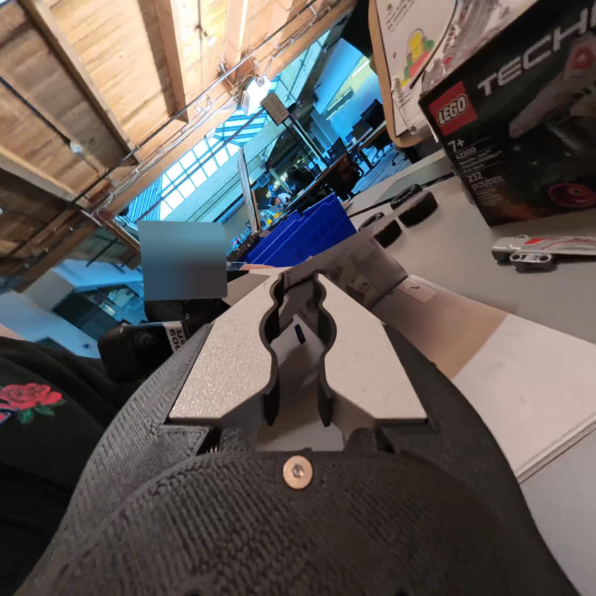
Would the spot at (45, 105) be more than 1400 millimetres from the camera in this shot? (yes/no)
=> yes
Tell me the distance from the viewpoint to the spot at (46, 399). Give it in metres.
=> 0.287 metres
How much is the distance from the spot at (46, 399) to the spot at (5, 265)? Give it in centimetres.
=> 563.3 centimetres
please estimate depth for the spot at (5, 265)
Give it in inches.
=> 153.5 inches
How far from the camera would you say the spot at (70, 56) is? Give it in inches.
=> 92.0 inches
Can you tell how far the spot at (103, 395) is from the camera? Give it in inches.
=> 13.6 inches
